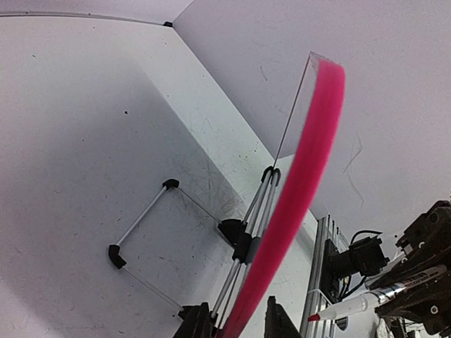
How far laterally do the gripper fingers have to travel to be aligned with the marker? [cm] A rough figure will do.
right: 7
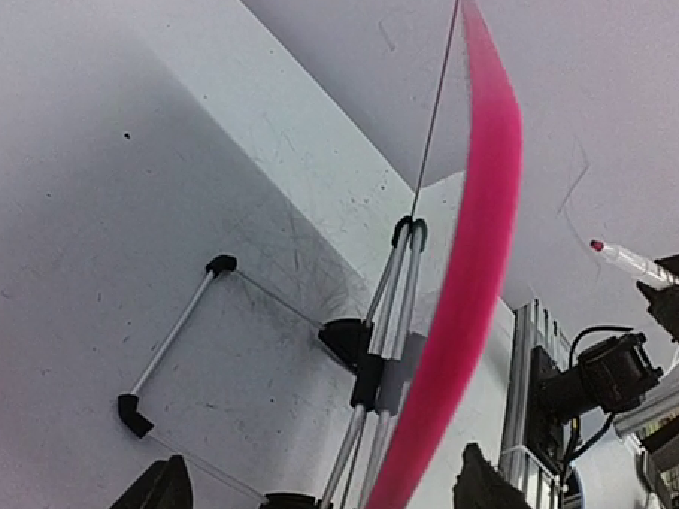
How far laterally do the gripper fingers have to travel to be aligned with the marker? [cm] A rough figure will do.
right: 13
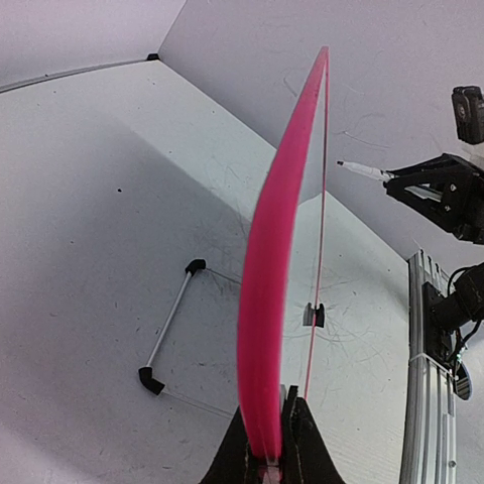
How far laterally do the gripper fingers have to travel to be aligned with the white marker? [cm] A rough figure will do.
right: 9
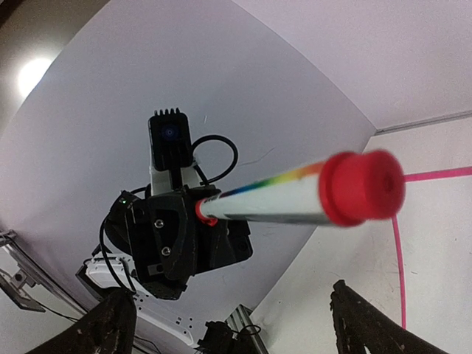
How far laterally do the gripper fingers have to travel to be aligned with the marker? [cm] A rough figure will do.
right: 1
